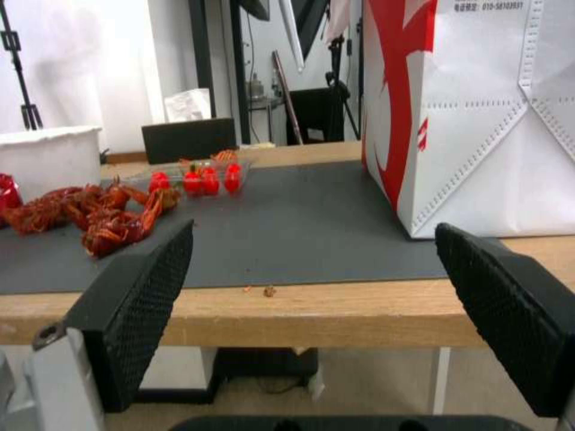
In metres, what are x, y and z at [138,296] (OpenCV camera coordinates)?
(-0.042, 0.017, 0.082)

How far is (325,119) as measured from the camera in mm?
2719

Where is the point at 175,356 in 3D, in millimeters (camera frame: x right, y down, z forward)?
(-447, 412, 1147)

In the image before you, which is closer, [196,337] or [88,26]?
[196,337]

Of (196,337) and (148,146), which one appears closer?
(196,337)

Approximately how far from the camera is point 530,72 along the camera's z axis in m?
0.248

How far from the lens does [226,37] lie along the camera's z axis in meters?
1.355

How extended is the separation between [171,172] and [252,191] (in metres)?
0.176

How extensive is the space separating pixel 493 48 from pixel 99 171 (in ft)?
2.292

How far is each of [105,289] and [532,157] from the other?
0.330 metres

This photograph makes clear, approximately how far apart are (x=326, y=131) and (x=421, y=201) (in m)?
2.406

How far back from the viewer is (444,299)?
219mm

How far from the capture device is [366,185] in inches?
18.17

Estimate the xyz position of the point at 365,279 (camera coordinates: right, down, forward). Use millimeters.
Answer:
(65, 40, 252)

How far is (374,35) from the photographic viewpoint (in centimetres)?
37.5

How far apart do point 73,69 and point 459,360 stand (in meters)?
1.602

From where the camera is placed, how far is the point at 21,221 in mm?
419

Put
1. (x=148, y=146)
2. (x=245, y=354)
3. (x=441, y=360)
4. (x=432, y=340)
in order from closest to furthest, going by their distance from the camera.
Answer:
(x=432, y=340), (x=148, y=146), (x=441, y=360), (x=245, y=354)

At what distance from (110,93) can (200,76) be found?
0.277m

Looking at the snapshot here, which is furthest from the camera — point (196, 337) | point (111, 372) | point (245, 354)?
point (245, 354)

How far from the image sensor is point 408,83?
285 millimetres

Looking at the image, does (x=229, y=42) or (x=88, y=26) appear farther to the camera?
(x=229, y=42)

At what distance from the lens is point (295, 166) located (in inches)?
24.45
